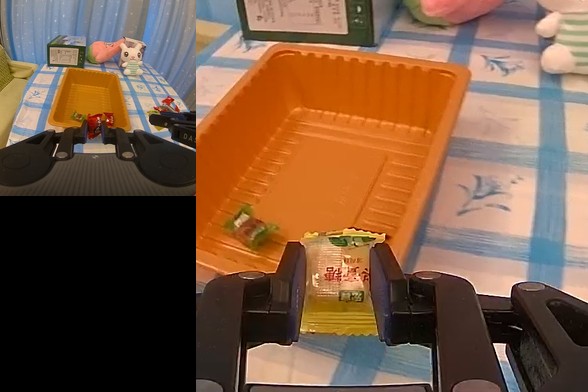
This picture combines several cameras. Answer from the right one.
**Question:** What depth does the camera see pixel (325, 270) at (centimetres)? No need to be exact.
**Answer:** 13 centimetres

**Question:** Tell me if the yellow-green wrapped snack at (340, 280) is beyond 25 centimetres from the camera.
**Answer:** no

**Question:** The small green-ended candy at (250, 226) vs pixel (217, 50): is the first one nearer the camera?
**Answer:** yes

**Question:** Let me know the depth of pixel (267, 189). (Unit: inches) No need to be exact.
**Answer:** 17 inches

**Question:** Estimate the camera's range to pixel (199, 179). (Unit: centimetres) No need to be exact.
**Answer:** 39 centimetres

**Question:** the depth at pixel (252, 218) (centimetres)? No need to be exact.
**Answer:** 38 centimetres

